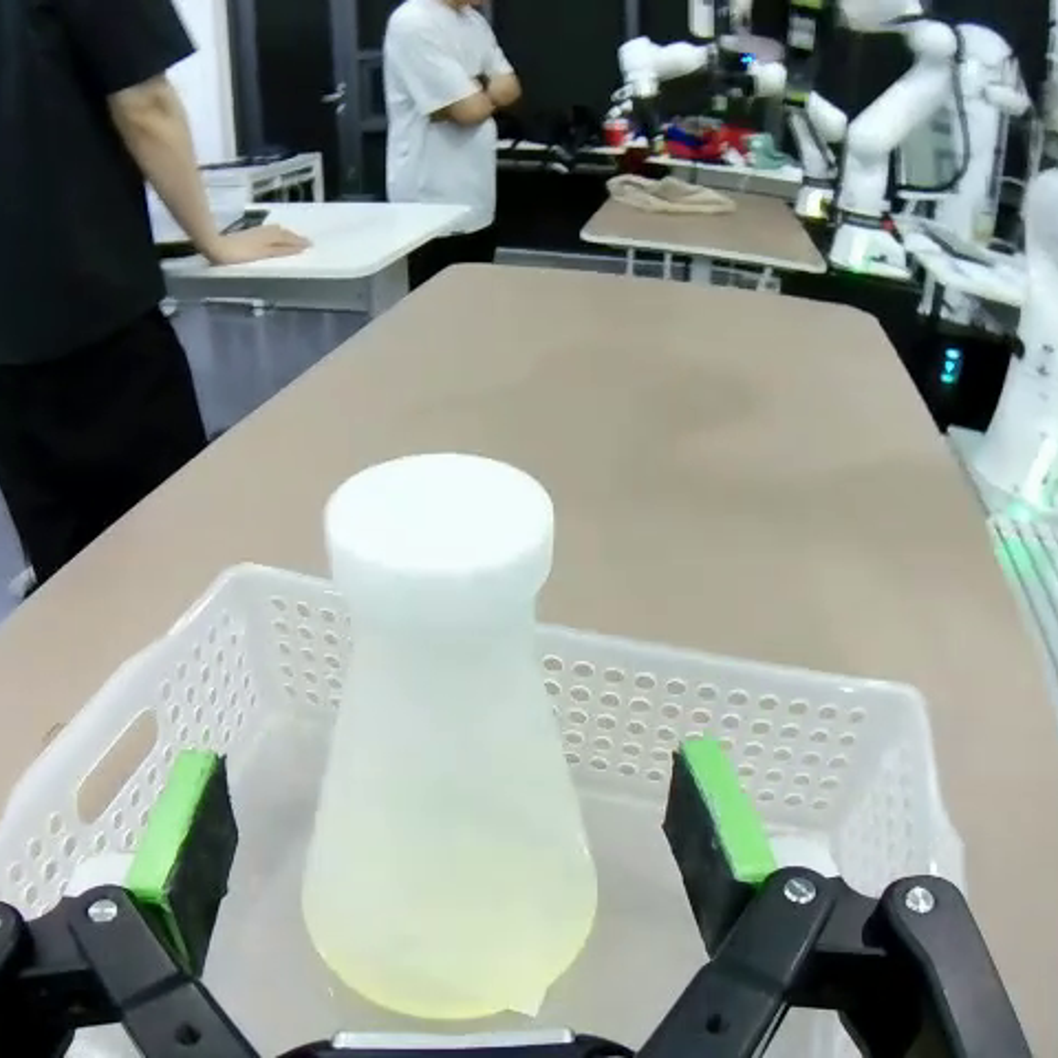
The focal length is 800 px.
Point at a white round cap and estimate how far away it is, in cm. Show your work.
Position in the image: (428, 530)
Opposite edges: (327, 536), (552, 536)
Apparent span = 552 - 327 = 225 px
True span ≈ 4.9 cm
Depth = focal length · true span / apparent span = 800 · 4.9 / 225 = 17.4 cm
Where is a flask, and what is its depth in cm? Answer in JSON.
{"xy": [448, 869], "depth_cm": 19.8}
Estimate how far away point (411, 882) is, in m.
0.201
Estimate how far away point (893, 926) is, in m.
0.081
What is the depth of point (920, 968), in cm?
7.4
